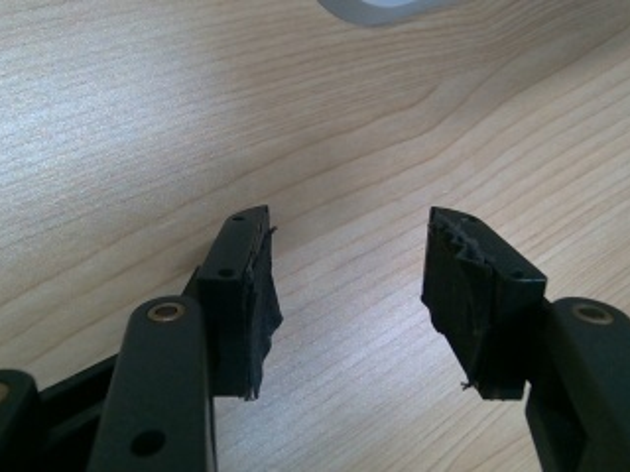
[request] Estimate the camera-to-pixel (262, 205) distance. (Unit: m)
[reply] It's about 0.121 m away.
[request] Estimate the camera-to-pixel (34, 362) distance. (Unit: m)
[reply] It's about 0.102 m away.
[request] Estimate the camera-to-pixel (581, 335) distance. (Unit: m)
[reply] It's about 0.065 m away.
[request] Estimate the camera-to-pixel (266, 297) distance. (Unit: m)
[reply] It's about 0.093 m away.
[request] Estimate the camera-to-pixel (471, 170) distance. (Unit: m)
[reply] It's about 0.154 m away.
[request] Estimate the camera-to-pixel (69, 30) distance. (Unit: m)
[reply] It's about 0.102 m away.
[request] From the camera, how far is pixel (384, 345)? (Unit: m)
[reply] Pixel (384, 345) sits about 0.142 m away.
